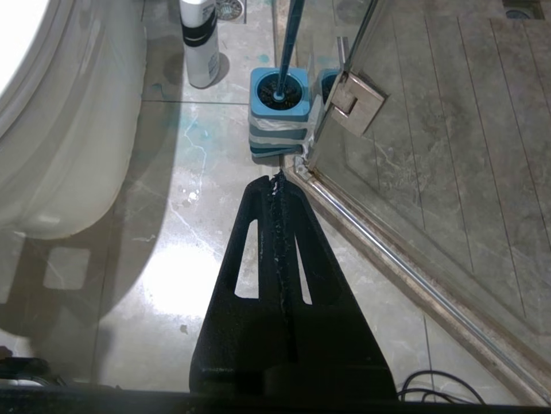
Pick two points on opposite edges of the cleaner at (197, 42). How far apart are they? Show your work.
True size ≈ 6.7 cm
Endpoints: (184, 44), (218, 41)
Size in the image = √((218 − 184)² + (44 − 41)²) = 34 px
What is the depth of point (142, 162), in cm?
76.8
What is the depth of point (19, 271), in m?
0.689
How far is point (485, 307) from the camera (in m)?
0.598
